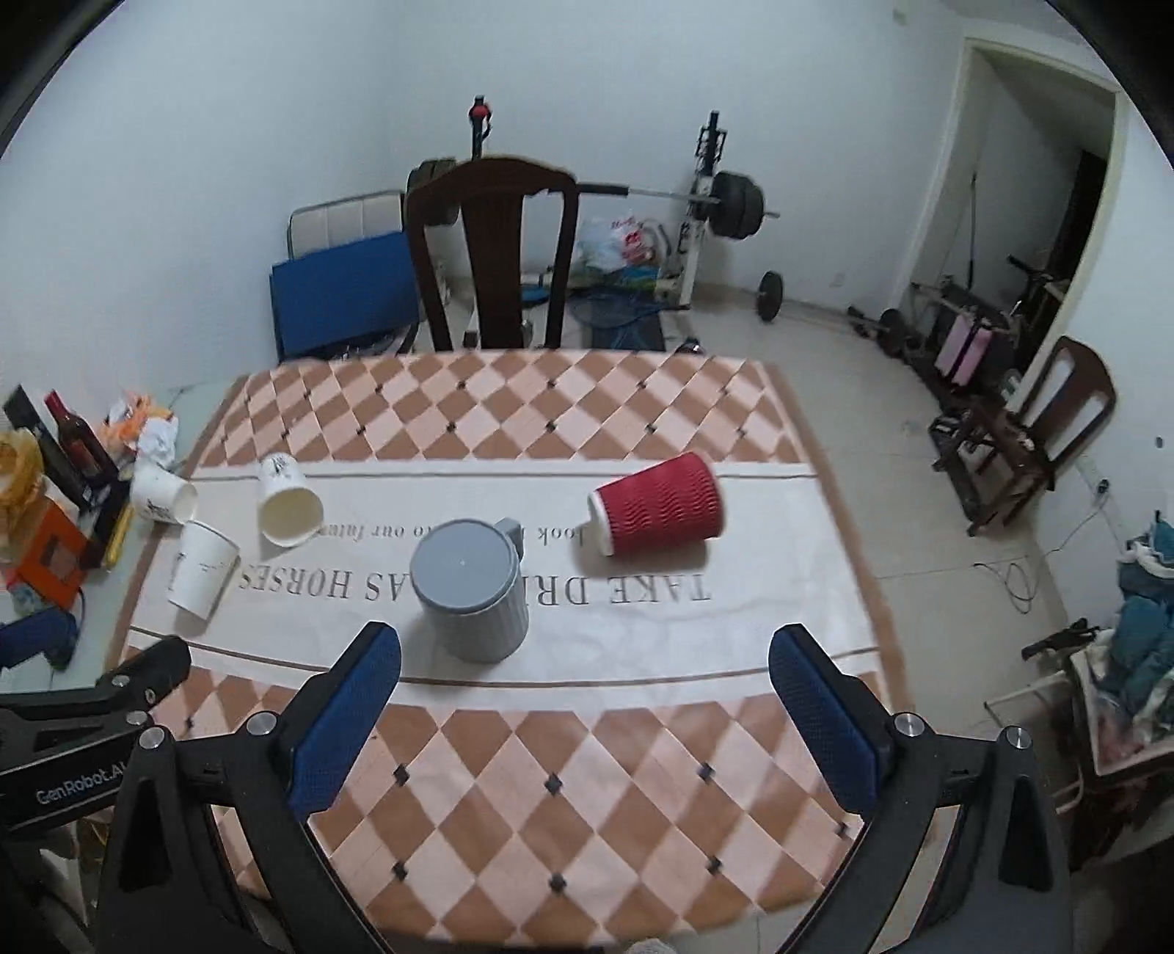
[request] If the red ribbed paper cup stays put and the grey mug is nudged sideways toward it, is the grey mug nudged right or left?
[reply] Right
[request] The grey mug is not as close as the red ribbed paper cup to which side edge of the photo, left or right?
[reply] Right
